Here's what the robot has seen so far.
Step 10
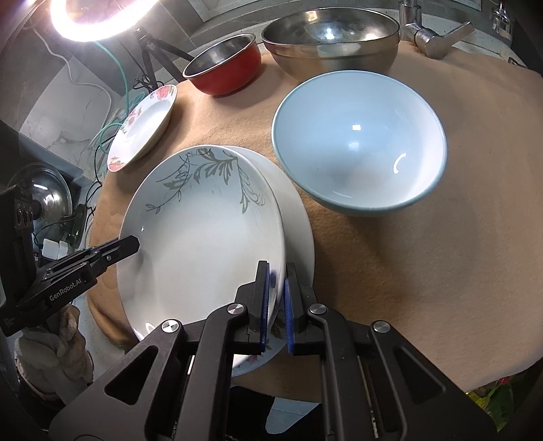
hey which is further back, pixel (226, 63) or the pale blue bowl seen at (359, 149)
pixel (226, 63)
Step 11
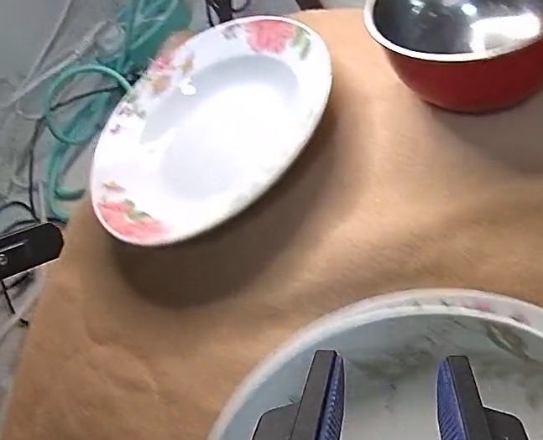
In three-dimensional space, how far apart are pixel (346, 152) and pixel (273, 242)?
0.065m
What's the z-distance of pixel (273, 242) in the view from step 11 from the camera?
0.281m
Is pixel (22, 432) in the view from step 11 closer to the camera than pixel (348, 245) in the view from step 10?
no
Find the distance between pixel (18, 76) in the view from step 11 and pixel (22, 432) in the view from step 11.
0.413m
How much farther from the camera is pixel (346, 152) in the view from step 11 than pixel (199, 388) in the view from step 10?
0.250m
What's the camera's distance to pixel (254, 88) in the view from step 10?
0.233m
